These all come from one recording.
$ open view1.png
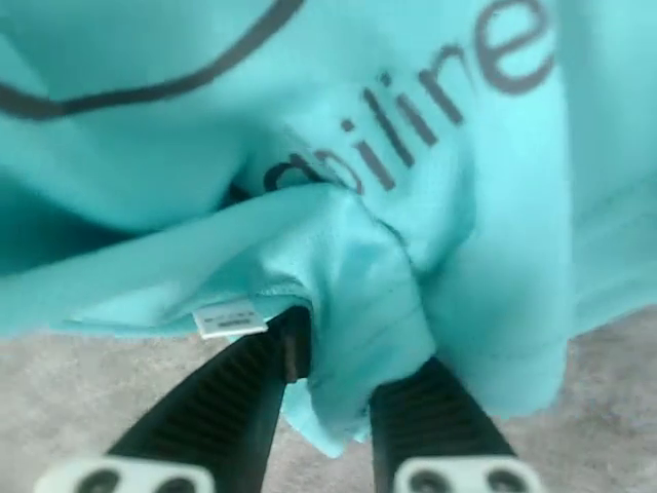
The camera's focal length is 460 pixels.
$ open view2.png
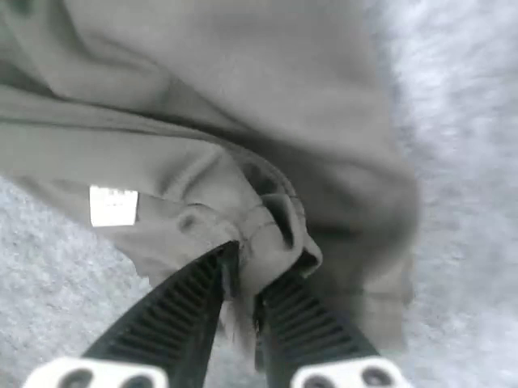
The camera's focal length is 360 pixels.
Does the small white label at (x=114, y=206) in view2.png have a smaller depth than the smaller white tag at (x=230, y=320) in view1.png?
No.

